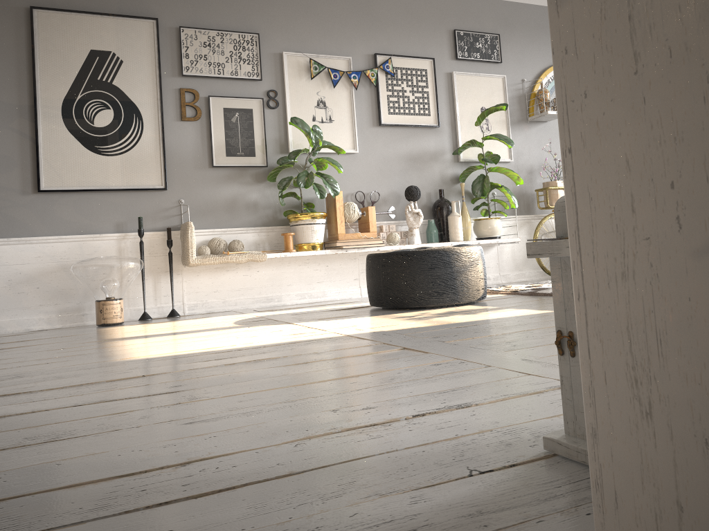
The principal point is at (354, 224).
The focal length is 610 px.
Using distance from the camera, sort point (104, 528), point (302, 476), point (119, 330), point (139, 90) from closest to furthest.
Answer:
point (104, 528)
point (302, 476)
point (119, 330)
point (139, 90)

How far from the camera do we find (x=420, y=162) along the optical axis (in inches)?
205

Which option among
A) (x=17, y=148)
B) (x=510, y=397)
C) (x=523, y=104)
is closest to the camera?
(x=510, y=397)

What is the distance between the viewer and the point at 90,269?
3.68 m

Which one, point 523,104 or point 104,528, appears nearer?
point 104,528

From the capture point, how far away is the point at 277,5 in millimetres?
4787

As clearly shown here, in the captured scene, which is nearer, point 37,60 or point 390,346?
point 390,346

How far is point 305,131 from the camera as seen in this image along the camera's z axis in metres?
4.36

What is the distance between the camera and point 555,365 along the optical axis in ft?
5.22

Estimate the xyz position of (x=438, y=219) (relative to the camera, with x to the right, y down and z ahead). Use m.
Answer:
(0.70, -0.03, 5.08)

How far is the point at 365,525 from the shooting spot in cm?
72

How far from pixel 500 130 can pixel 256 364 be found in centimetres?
416

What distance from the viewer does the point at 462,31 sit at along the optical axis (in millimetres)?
5476

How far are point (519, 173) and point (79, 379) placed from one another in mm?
4543

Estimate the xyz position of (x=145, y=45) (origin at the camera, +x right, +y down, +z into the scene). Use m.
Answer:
(-1.47, -1.26, 4.32)

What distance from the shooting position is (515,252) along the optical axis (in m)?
5.55

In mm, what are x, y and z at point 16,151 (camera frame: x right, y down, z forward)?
(-2184, -470, 3956)

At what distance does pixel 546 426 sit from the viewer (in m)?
1.06

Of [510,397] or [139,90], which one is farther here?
[139,90]

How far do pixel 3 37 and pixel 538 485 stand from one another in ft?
14.2

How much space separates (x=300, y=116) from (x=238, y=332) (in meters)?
2.30

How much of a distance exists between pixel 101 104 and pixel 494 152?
3.28 meters

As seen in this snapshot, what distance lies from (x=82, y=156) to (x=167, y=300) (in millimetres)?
1127
